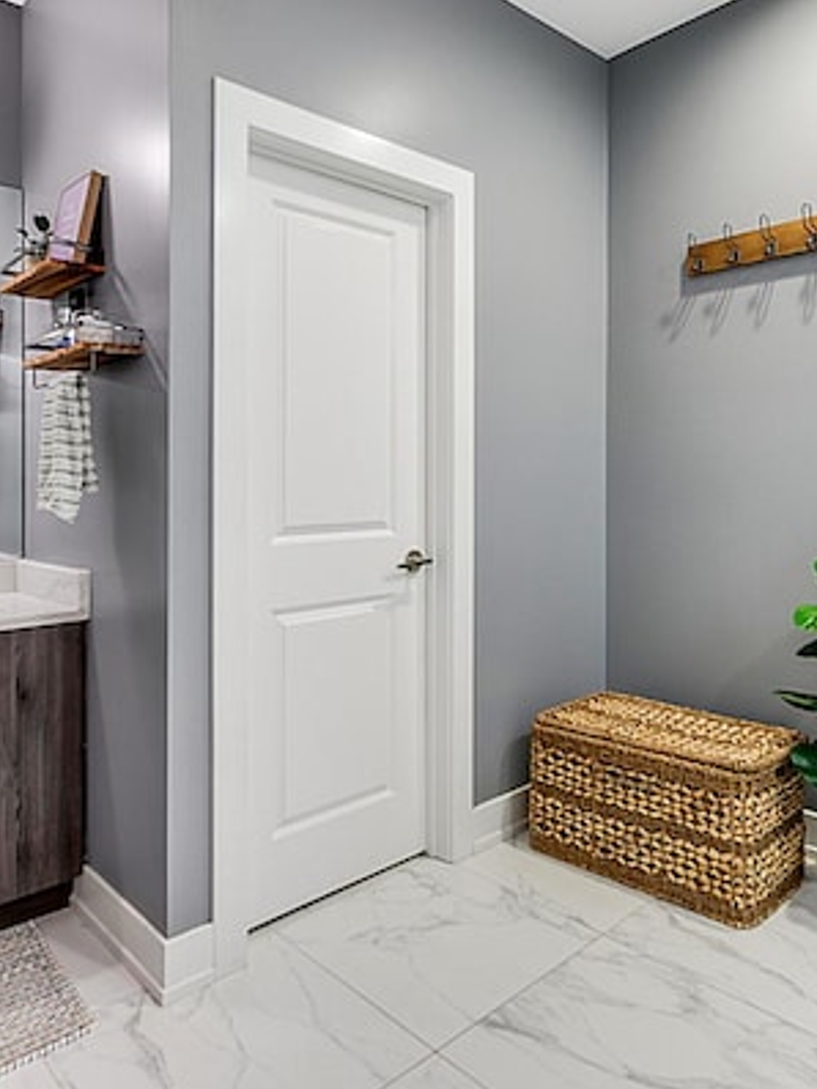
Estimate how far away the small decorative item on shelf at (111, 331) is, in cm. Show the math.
Edge pixels: (79, 322), (142, 348)
Actual span ≈ 17.1 cm
Apparent span = sqrt((142 - 79)^2 + (348 - 322)^2) = 68 px
Focal length ≈ 810 px
Depth = focal length * actual span / apparent span = 810 * 17.1 / 68 = 203.7 cm
